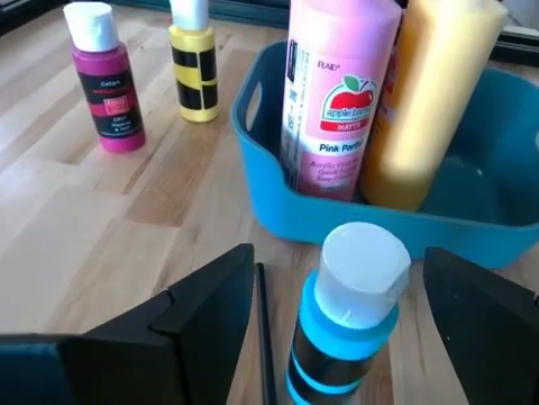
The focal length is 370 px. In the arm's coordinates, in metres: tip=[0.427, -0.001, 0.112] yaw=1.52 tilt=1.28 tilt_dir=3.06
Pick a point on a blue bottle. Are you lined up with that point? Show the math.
Blue bottle: pixel (347, 315)
Where the gripper would land if it went straight down: (342, 268)
Gap right in the picture: about 0.002 m
Gap up in the picture: about -0.012 m
Picture right, in the arm's axes = (cos(yaw), sin(yaw)) = (cos(1.52), sin(1.52)) = (0.051, 0.999)
Picture up, in the arm's axes = (-sin(yaw), cos(yaw)) = (-0.999, 0.051)
Move = gap right * picture right + gap up * picture up = 0.002 * (0.051, 0.999) + (-0.012) * (-0.999, 0.051) = (0.012, 0.001) m
Target = tip + move = (0.427, -0.001) + (0.012, 0.001) = (0.439, 0.000) m
Length of the move = sqrt(0.012^2 + 0.001^2) = 0.012 m
Lined up (within 0.02 m)? 0.012 < 0.02, so yes
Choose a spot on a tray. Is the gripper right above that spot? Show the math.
Tray: pixel (531, 214)
Where the gripper would land if it went straight down: (342, 268)
Gap right in the picture: about 0.142 m
Gap up in the picture: about 0.110 m
Picture right, in the arm's axes = (cos(yaw), sin(yaw)) = (cos(1.52), sin(1.52)) = (0.051, 0.999)
Picture up, in the arm's axes = (-sin(yaw), cos(yaw)) = (-0.999, 0.051)
Move = gap right * picture right + gap up * picture up = 0.142 * (0.051, 0.999) + 0.110 * (-0.999, 0.051) = (-0.103, 0.147) m
Target = tip + move = (0.427, -0.001) + (-0.103, 0.147) = (0.324, 0.146) m
Length of the move = sqrt((-0.103)^2 + 0.147^2) = 0.179 m
Lined up (within 0.02 m)? 0.179 >= 0.02, so no
